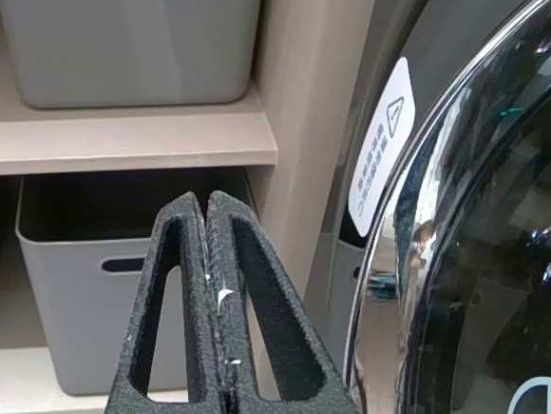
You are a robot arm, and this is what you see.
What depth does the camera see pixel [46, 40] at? Looks like 51.7 centimeters.
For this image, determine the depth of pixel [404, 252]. I'd estimate 30.7 centimeters.
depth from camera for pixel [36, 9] Its depth is about 49.6 centimeters.
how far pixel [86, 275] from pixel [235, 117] Somewhere around 22.2 centimeters.
